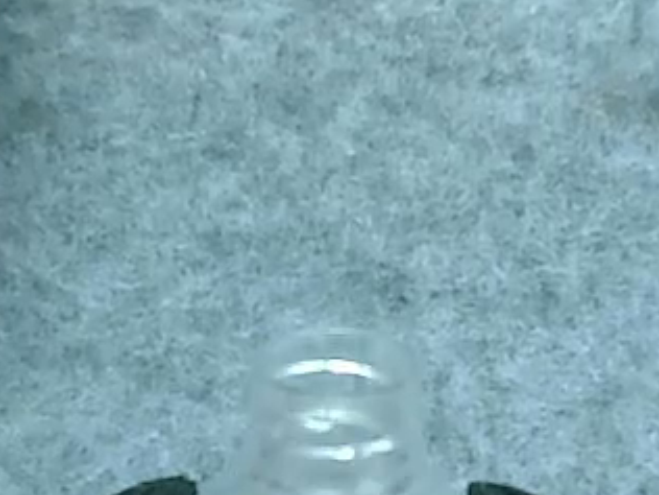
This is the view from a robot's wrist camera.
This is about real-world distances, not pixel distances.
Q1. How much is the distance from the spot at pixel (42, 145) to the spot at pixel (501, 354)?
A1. Around 9.3 centimetres.

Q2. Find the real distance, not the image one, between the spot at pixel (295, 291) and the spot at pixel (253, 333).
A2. About 1.1 centimetres apart.

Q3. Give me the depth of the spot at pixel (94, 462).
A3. 17.5 centimetres, roughly.

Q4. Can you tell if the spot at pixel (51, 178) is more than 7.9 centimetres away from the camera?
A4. Yes

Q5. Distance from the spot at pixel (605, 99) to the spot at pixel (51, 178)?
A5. The distance is about 10.4 centimetres.

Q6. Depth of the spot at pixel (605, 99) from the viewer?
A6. Maybe 18.1 centimetres.

